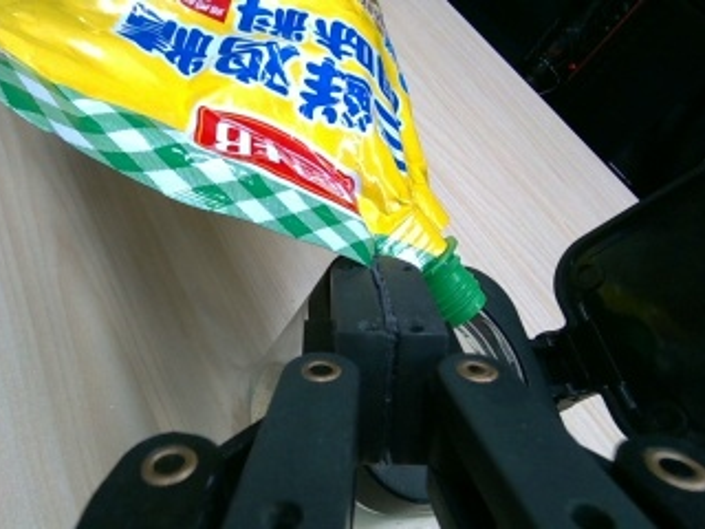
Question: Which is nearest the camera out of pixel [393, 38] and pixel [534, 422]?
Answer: pixel [534, 422]

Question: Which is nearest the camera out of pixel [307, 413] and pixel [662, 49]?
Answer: pixel [307, 413]

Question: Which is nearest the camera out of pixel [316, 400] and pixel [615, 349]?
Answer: pixel [316, 400]

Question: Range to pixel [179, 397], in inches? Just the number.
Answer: 7.1

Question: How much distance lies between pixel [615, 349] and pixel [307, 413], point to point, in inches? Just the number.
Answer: 4.6

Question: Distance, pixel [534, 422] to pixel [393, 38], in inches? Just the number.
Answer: 18.7

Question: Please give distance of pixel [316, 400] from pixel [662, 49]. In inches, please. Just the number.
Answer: 76.8

